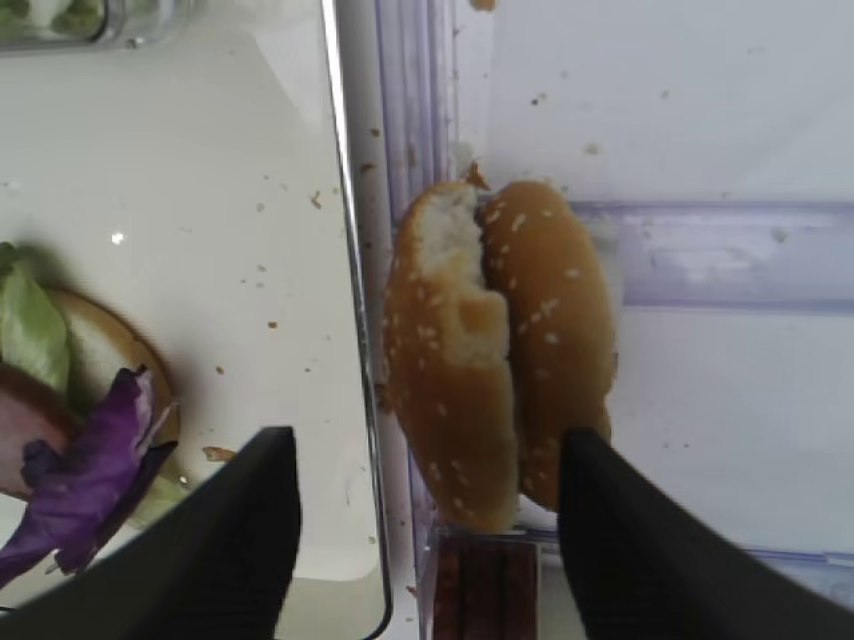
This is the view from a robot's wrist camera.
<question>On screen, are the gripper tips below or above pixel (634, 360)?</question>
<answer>The gripper tips appear below pixel (634, 360) in the image.</answer>
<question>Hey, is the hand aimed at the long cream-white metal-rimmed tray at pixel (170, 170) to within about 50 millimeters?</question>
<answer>no</answer>
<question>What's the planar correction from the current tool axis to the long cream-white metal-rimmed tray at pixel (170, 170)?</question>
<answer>The gripper should go 8.3 centimeters left and 3.6 centimeters up.</answer>
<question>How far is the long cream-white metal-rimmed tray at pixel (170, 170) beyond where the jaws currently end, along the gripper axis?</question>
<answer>Around 11.4 centimeters forward.</answer>
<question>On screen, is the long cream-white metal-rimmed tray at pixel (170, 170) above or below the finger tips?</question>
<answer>The long cream-white metal-rimmed tray at pixel (170, 170) appears above the finger tips in the frame.</answer>
